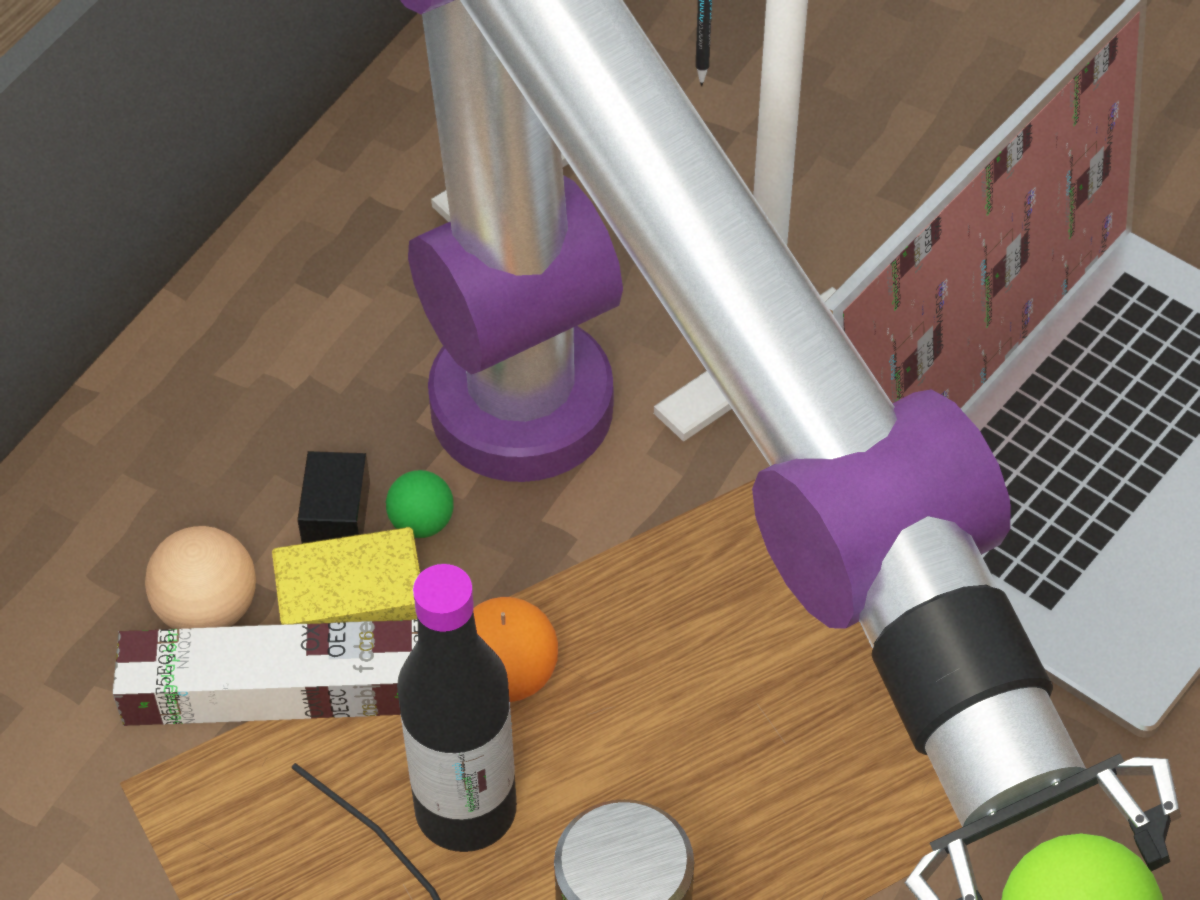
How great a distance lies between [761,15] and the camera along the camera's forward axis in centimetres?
180.1

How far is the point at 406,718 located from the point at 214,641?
18.9 cm

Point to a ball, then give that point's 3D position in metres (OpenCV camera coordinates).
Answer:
(200, 579), at (-0.238, 0.077, 1.425)

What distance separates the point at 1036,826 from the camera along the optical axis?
1392mm

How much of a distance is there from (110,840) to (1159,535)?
2.193 ft

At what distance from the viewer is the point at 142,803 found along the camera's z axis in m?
1.403

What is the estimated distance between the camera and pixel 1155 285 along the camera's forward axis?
1623mm

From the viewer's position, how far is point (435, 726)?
1272mm

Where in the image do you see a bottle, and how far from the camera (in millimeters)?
(456, 719), 1268 millimeters

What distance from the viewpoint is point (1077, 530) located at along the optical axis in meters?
1.501

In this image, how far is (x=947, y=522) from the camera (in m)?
1.208

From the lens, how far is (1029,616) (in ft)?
4.804

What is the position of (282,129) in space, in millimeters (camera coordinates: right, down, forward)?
(-239, -241, 1798)

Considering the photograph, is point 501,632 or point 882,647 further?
point 501,632

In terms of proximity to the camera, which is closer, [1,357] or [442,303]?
[442,303]

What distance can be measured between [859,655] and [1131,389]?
0.274 m

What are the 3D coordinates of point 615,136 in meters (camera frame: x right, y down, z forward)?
(0.008, -0.160, 1.218)

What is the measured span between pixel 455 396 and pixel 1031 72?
528 mm

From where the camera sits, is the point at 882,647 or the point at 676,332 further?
the point at 676,332
